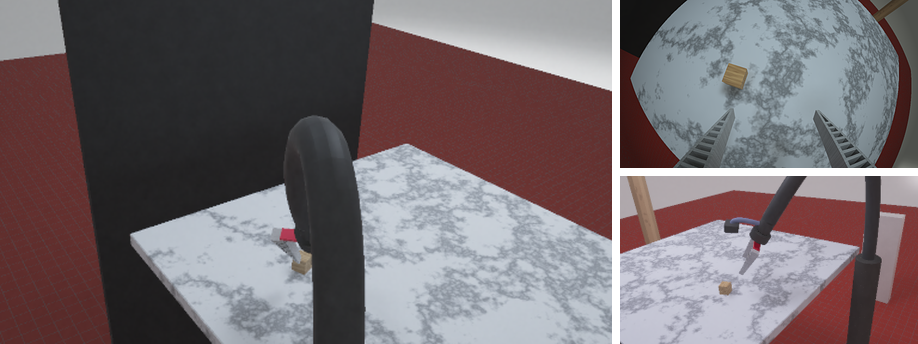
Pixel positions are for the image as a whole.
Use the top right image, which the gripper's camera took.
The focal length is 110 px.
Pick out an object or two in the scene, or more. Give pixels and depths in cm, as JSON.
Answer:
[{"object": "block", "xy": [735, 76], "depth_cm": 15.8}]

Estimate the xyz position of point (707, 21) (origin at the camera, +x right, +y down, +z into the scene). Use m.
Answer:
(-0.141, -0.141, 0.197)

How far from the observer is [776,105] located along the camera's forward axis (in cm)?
18.9

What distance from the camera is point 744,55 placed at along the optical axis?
0.195m

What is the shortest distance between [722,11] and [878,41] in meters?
0.568

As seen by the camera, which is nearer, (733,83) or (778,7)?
(733,83)

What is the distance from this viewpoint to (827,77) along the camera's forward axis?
0.211 meters

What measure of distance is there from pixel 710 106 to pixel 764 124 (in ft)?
0.323

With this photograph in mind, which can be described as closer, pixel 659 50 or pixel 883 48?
pixel 659 50

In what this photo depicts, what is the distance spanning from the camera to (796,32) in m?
0.217

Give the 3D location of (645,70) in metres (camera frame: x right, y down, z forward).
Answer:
(-0.324, -0.036, 0.158)

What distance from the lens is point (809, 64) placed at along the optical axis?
0.209 m

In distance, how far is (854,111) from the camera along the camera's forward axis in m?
0.209

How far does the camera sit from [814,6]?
0.791 feet

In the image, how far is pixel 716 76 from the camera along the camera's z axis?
18.3 cm

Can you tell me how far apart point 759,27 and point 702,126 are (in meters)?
0.222

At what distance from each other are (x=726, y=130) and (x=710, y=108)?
0.101m

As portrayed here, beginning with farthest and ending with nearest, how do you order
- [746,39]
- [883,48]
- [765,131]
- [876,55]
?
[883,48], [876,55], [746,39], [765,131]
